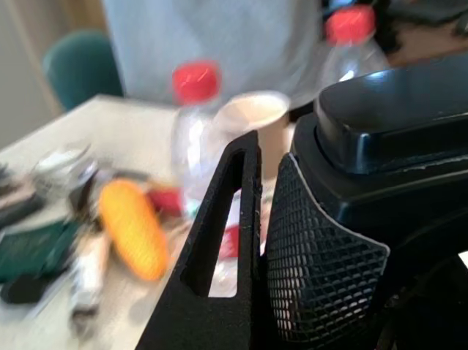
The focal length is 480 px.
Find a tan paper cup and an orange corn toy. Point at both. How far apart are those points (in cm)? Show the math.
Tan paper cup: pixel (254, 112), depth ≈ 54.2 cm
Orange corn toy: pixel (127, 212), depth ≈ 48.8 cm
Difference in the image plane ≈ 17.0 cm
Depth difference = 54.2 − 48.8 = 5.4 cm
Straight-line distance = √(difference in the image plane² + depth difference²) = √(17.0² + 5.4²) = 17.8 cm
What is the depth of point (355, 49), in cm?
38.8
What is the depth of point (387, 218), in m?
0.069
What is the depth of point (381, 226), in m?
0.069
